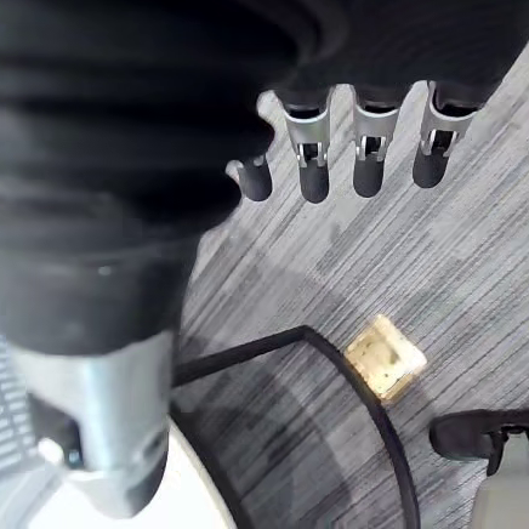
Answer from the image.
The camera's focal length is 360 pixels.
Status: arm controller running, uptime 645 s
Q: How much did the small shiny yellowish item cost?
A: Can't tell from the photo.
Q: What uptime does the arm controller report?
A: The arm controller reports an uptime of 645 s.
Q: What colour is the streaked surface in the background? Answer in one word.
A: Grey
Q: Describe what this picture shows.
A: Black and silver robotic fingers reach over a grey streaked surface with a small shiny gold-coloured piece, a curved black strip and a white object at the lower left.
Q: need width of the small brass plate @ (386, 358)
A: roughly 10.7 cm
